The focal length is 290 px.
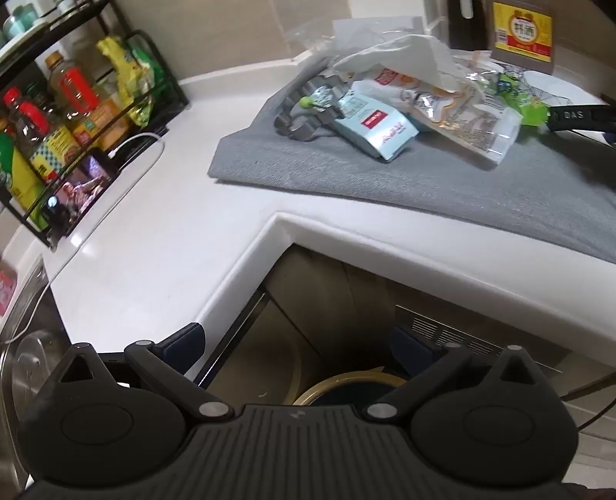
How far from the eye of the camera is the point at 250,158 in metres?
0.279

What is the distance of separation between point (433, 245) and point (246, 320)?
0.183 metres

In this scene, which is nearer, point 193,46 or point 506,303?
point 506,303

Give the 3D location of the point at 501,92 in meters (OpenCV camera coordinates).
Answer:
(0.201, -0.165, 0.199)

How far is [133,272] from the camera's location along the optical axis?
10.58 inches

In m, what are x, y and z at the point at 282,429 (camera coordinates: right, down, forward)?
(-0.004, 0.037, 0.053)

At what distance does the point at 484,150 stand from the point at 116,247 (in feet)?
1.331

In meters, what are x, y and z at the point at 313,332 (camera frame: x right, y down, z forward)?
(0.019, 0.113, 0.416)

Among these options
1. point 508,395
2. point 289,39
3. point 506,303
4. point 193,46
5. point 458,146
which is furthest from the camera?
point 193,46

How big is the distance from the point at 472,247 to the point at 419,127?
0.120m

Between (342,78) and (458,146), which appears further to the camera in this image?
(342,78)

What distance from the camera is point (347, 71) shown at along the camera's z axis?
26.4 centimetres

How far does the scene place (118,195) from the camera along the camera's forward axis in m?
0.393

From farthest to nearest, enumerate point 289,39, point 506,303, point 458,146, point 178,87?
point 178,87 → point 289,39 → point 458,146 → point 506,303

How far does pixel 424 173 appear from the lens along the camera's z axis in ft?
0.666

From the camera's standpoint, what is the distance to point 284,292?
1.034ft

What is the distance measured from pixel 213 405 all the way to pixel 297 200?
0.210 meters

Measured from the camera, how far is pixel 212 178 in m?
0.302

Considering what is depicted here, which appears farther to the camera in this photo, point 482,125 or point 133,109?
point 133,109

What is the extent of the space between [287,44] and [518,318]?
43.2 centimetres

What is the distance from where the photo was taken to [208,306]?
217 mm

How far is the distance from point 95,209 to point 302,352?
424 mm

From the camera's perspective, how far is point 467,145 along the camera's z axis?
7.58 inches
